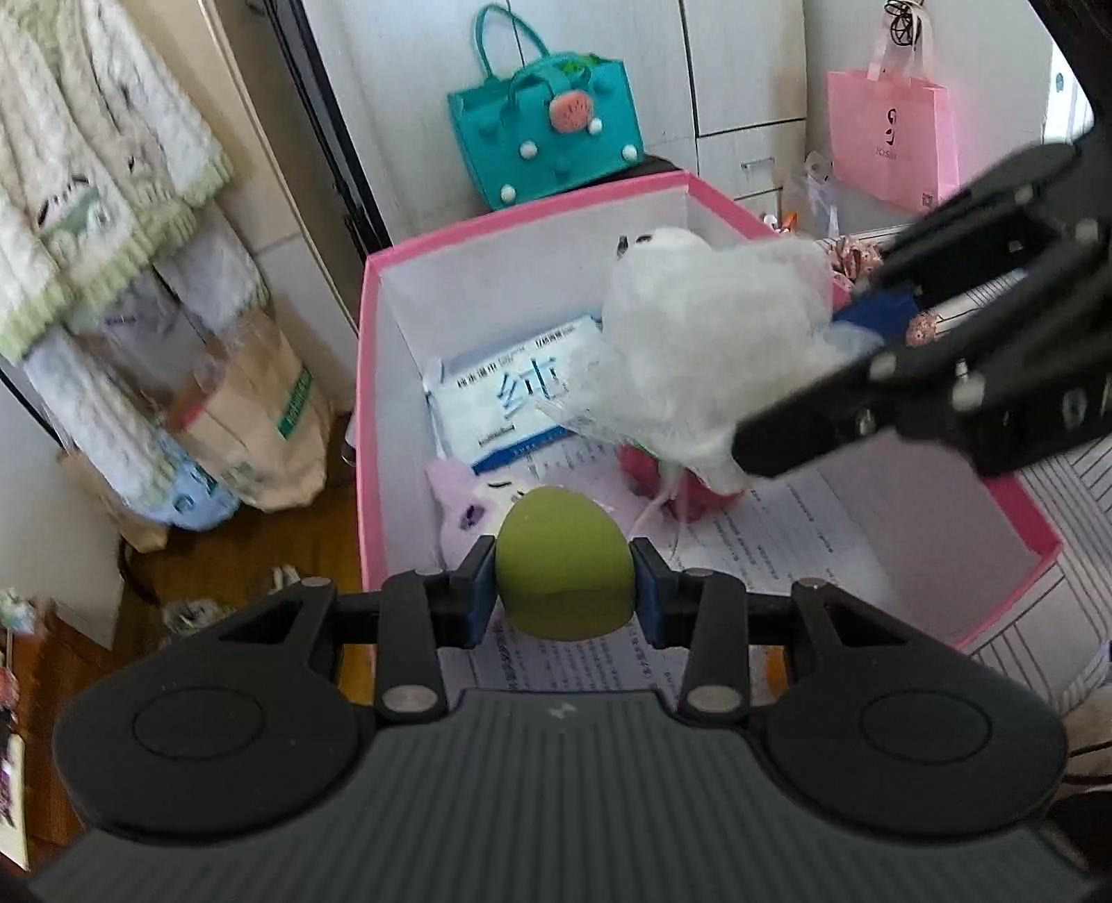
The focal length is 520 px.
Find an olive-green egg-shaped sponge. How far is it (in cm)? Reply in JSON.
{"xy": [561, 556], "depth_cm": 13.1}
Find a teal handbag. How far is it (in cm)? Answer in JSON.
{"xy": [557, 126], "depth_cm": 70.9}
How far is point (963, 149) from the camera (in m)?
0.616
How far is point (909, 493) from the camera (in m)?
0.180
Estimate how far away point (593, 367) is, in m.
0.139
